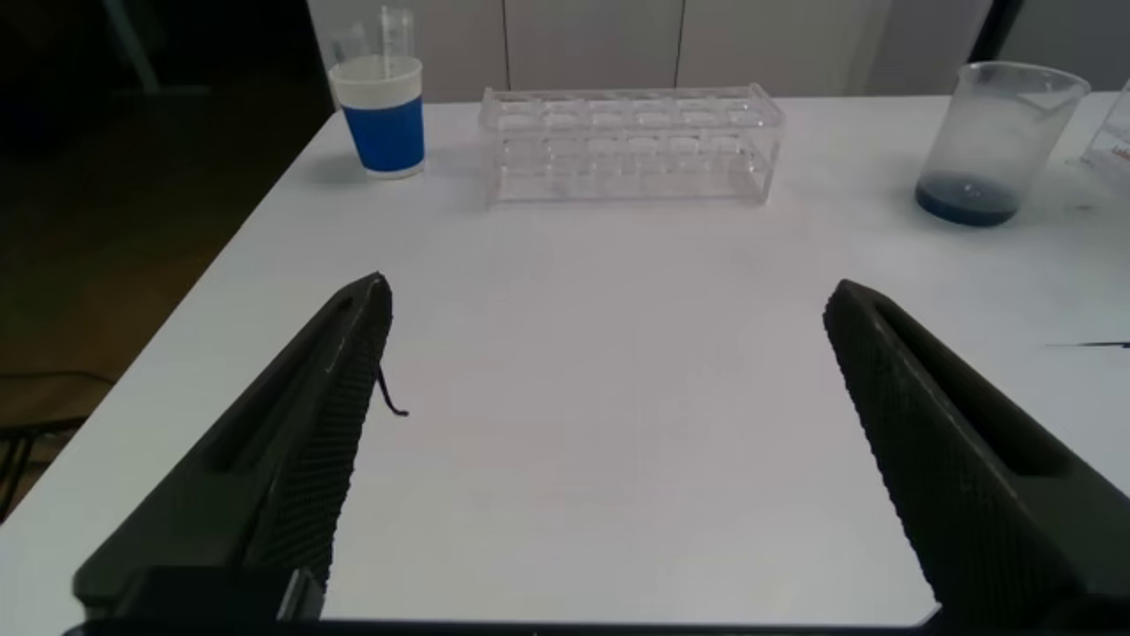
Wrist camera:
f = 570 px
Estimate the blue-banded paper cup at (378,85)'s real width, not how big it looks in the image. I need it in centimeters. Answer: 6.3 cm
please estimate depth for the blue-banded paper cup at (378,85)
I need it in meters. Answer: Roughly 0.464 m.
